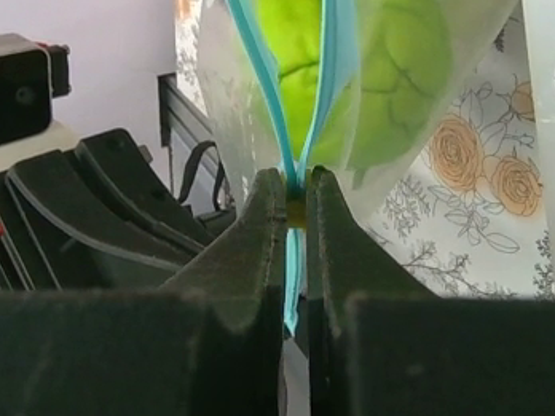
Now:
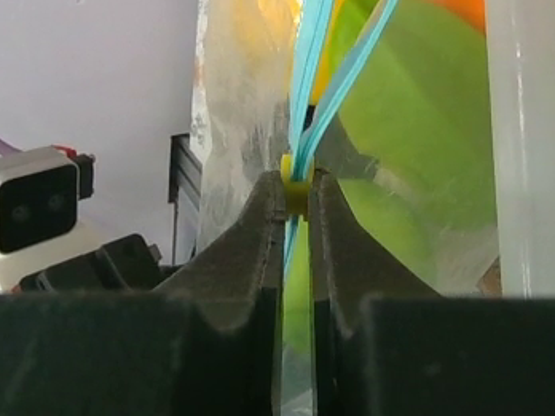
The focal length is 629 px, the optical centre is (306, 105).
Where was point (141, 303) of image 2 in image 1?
on the gripper
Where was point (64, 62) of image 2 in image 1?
[34, 5]
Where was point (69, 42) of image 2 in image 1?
out of view
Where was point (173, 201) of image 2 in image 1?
[166, 145]
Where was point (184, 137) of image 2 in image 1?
[171, 77]
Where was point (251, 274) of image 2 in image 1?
on the gripper
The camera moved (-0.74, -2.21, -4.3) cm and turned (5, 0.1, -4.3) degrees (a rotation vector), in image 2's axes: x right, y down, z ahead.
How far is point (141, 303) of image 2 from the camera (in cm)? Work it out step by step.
Match in image 1: it moves with the camera, so can't triangulate
Depth by eye ≈ 3.4 cm
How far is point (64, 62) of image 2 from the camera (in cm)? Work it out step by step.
Match in image 1: (34, 5)
Lens distortion: small
With the camera's turn undone = (34, 5) rotated by (-5, -0.1, 4.3) degrees = (42, 41)
Disparity in x = 42 − 64 = -22 px
Pixels from centre = 42 − 306 = -264 px
Depth = (focal length × move right − pixels from centre × move ahead) ÷ disparity = (629 × (-0.74) − (-264) × (-4.3)) ÷ (-22) = (-465.46 − 1135.2) ÷ (-22) = -1600.66 ÷ (-22) = 72.8 cm
